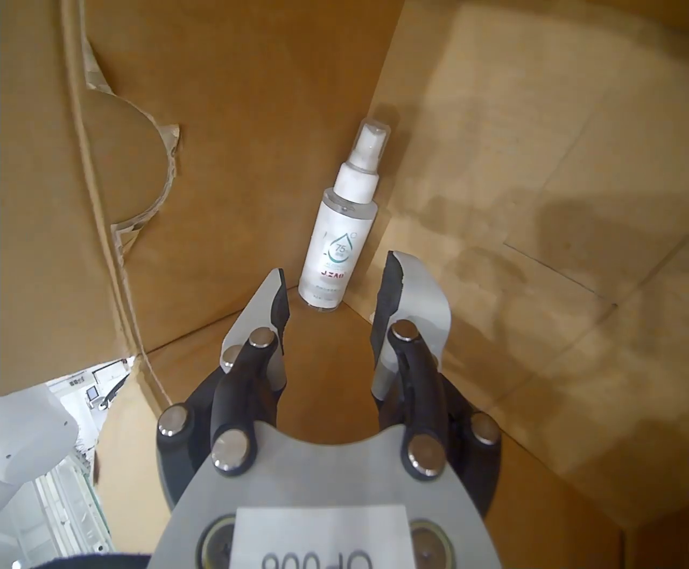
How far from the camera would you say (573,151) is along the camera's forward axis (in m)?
0.108

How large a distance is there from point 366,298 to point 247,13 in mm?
185

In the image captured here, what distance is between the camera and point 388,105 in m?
0.156

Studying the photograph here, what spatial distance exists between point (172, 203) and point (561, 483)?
0.943ft

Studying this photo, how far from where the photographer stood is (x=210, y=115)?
111mm

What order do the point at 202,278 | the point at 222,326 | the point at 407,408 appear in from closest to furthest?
the point at 407,408, the point at 202,278, the point at 222,326

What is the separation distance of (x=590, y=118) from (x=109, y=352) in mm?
266

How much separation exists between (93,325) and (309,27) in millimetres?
180

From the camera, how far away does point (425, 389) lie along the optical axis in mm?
68

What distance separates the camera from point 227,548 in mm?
49

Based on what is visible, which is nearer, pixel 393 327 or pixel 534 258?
pixel 393 327

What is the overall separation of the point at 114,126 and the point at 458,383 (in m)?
0.236

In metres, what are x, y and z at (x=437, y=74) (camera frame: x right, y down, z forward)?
(0.054, -0.107, 0.133)

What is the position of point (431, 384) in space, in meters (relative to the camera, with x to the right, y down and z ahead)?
(0.026, 0.030, 0.069)

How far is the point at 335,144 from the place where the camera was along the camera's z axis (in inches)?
6.65

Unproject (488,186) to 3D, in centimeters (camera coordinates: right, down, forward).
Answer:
(8.1, -4.7, 13.5)

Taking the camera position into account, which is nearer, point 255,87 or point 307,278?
point 255,87

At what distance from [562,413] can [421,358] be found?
143 mm

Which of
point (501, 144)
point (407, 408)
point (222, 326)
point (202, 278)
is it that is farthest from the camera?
point (222, 326)

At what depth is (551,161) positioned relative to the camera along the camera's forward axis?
11.4 centimetres

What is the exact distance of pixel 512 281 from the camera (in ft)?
0.463

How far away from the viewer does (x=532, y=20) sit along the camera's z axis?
0.101 metres
